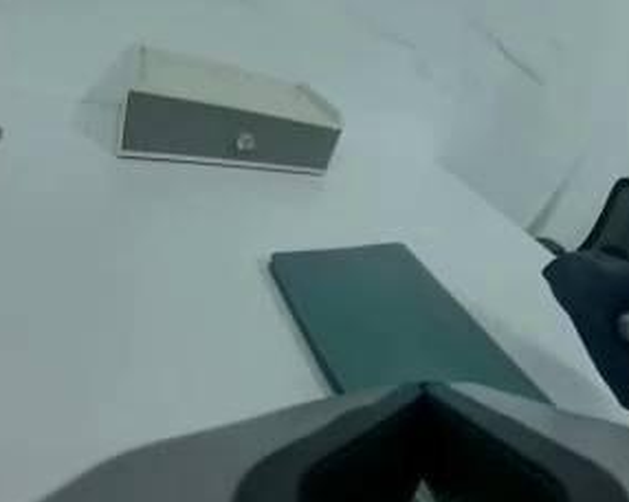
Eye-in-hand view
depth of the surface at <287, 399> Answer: About 176 millimeters.
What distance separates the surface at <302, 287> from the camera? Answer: About 237 millimeters.
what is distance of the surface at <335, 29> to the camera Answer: About 413 millimeters.
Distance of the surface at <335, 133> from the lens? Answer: About 385 millimeters.
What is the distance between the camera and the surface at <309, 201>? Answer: About 356 millimeters.
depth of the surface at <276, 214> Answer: About 314 millimeters.
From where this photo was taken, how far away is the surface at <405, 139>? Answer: About 604 millimeters.
